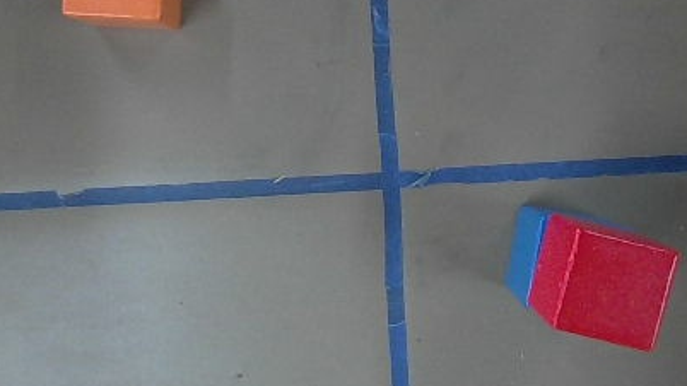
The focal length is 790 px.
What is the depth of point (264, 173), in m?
0.451
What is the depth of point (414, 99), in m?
0.448
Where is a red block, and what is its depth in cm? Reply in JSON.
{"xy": [604, 280], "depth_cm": 36.1}
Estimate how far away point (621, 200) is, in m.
0.454
